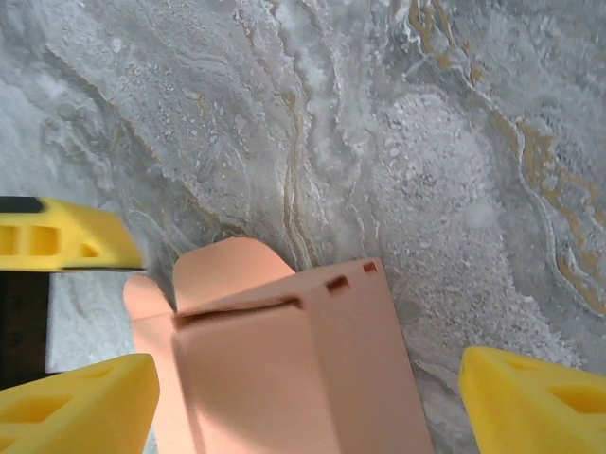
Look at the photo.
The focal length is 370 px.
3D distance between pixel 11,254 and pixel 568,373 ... 16.8 cm
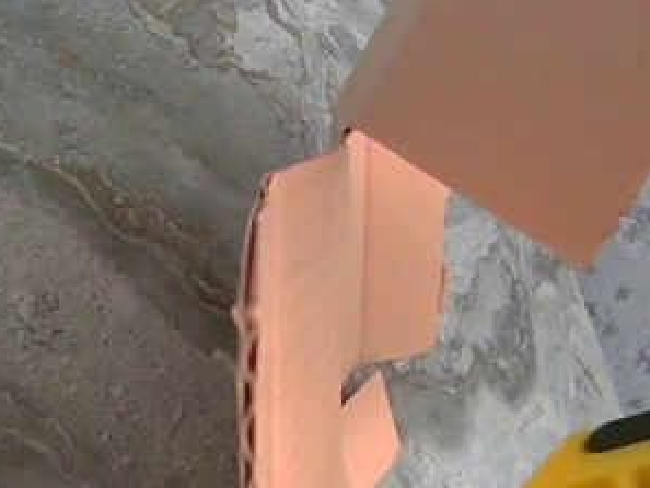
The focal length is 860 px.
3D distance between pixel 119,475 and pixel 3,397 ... 3.8 cm
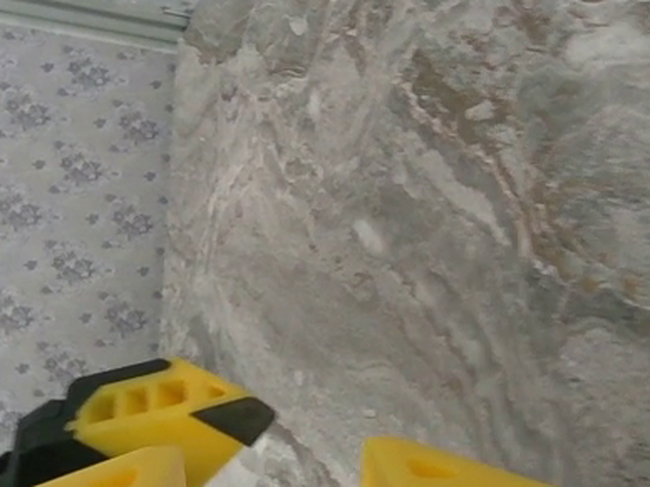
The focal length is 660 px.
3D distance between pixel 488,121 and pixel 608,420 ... 12.2 cm
